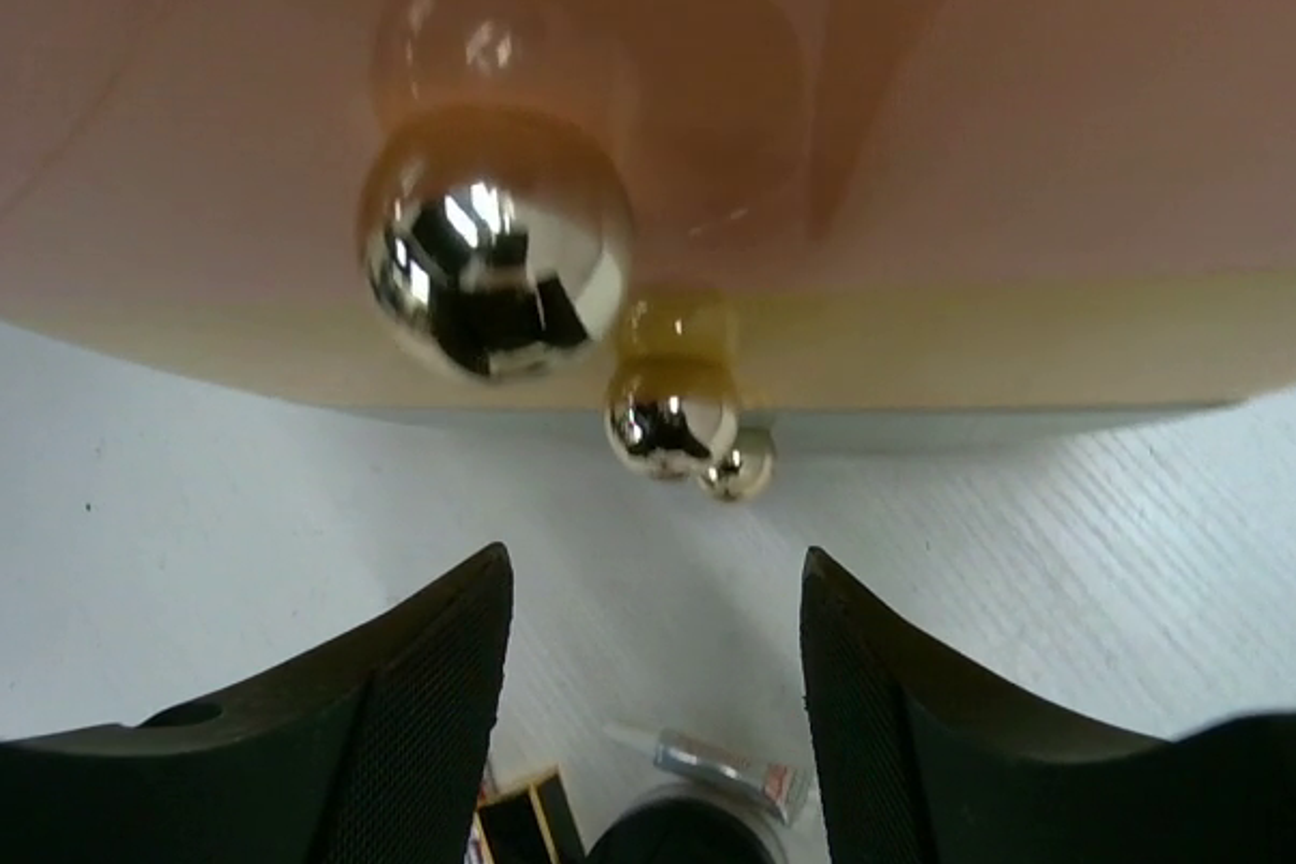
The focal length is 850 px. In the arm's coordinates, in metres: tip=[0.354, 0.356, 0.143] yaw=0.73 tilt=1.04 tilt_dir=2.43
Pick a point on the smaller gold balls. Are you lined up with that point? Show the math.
Smaller gold balls: pixel (671, 407)
Going straight down, the gripper lands at: (750, 577)
Gap right in the image ≈ 0.008 m, after correcting for the viewing angle (in raw pixels, the point is left of the landing spot)
Gap up in the image ≈ 0.025 m
Image right, in the arm's axes = (cos(yaw), sin(yaw)) = (cos(0.73), sin(0.73)) = (0.745, 0.667)
Image up, in the arm's axes = (-sin(yaw), cos(yaw)) = (-0.667, 0.745)
Move = gap right × image right + gap up × image up = 0.008 × (0.745, 0.667) + 0.025 × (-0.667, 0.745) = (-0.011, 0.024) m
New position = tip + move = (0.354, 0.356) + (-0.011, 0.024) = (0.343, 0.380) m
Distance to move = √((-0.011)² + 0.024²) = 0.026 m
Lined up (within 0.02 m)? 0.026 ≥ 0.02, so no
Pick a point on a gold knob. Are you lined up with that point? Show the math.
Gold knob: pixel (495, 246)
Going straight down, the gripper lands at: (750, 577)
Gap right in the image ≈ 0.007 m, after correcting for the viewing angle (in raw pixels, the point is left of the landing spot)
Gap up in the image ≈ 0.026 m
Image right, in the arm's axes = (cos(yaw), sin(yaw)) = (cos(0.73), sin(0.73)) = (0.745, 0.667)
Image up, in the arm's axes = (-sin(yaw), cos(yaw)) = (-0.667, 0.745)
Move = gap right × image right + gap up × image up = 0.007 × (0.745, 0.667) + 0.026 × (-0.667, 0.745) = (-0.012, 0.024) m
New position = tip + move = (0.354, 0.356) + (-0.012, 0.024) = (0.342, 0.380) m
Distance to move = √((-0.012)² + 0.024²) = 0.027 m
Lined up (within 0.02 m)? 0.027 ≥ 0.02, so no
